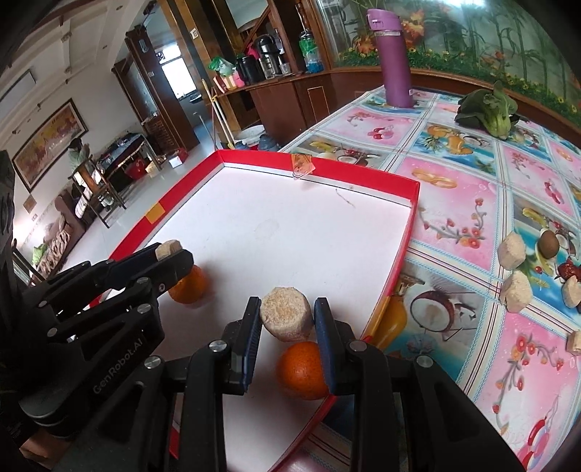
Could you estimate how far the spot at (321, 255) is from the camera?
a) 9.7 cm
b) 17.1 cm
b)

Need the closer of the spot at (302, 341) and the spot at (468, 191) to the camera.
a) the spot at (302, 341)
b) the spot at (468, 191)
a)

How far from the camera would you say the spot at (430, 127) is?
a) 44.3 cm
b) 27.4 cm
b)

